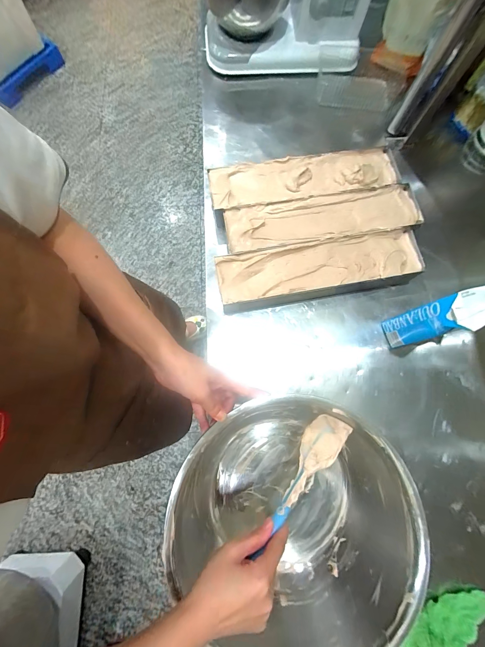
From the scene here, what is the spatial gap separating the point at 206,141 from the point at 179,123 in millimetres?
1353

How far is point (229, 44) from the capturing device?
665mm

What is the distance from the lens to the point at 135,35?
1.79 metres

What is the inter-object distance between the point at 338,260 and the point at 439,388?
0.34 metres

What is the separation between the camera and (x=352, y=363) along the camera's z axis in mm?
539

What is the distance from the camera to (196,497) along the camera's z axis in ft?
1.38

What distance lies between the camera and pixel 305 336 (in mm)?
546

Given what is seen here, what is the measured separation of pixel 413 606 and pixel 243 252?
56.4cm

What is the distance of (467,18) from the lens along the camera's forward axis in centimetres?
47.4

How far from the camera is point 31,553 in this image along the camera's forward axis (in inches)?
41.60

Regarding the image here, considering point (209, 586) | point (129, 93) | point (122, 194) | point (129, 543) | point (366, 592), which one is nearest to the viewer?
point (209, 586)

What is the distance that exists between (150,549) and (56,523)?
16.83 inches

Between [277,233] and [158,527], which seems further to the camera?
[158,527]

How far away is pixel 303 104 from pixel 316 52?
133mm

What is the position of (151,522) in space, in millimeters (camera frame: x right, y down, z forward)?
(-398, 866, 1143)

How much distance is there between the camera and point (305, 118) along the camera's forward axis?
69.1cm

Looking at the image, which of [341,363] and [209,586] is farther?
[341,363]

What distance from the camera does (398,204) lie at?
22.07 inches

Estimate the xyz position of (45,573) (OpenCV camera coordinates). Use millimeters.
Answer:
(-695, 883, 924)

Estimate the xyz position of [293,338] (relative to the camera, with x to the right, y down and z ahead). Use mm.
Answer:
(106, 32, 548)

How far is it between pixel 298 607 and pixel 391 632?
13.3 cm

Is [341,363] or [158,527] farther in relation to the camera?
[158,527]

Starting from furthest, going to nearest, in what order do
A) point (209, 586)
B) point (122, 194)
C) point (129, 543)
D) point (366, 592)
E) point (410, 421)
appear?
point (122, 194), point (129, 543), point (410, 421), point (366, 592), point (209, 586)
